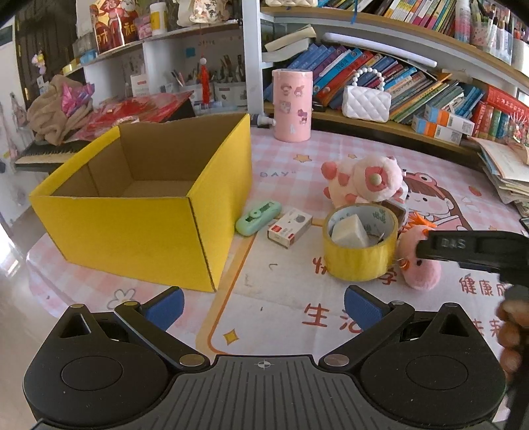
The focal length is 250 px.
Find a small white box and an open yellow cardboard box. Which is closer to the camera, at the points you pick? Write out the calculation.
Small white box: pixel (290, 228), depth ≈ 29.8 cm
Open yellow cardboard box: pixel (132, 225), depth ≈ 19.3 cm
Compare the depths: 19.3 < 29.8
Closer: open yellow cardboard box
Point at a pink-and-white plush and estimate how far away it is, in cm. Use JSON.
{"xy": [364, 180], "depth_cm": 26.8}
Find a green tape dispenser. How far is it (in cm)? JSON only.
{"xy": [257, 218], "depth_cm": 31.1}
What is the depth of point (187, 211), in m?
0.17
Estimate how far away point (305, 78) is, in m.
0.44
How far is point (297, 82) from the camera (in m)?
0.44
